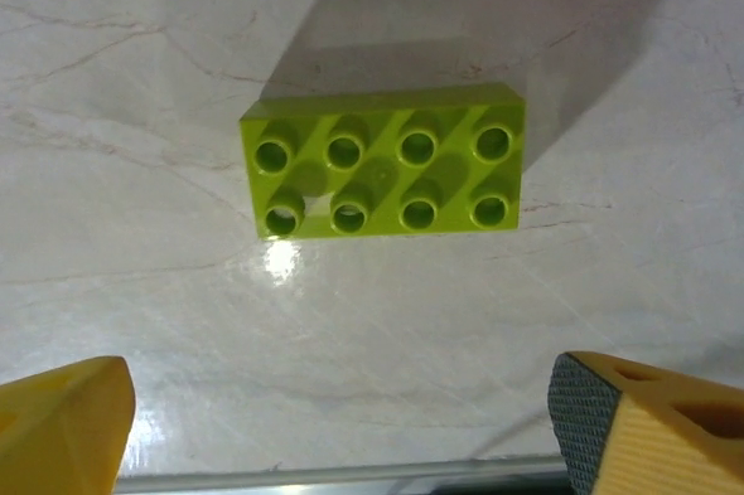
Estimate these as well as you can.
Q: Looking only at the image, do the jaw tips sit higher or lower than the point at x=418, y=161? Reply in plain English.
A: In the image, the jaw tips appear lower than the point at x=418, y=161.
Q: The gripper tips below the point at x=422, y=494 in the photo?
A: No.
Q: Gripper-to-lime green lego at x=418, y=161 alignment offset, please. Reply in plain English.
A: 1.7 centimetres to the right and 3.1 centimetres up in the gripper's own frame.
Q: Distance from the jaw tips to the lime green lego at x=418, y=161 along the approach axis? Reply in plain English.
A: About 3.3 centimetres along the axis.
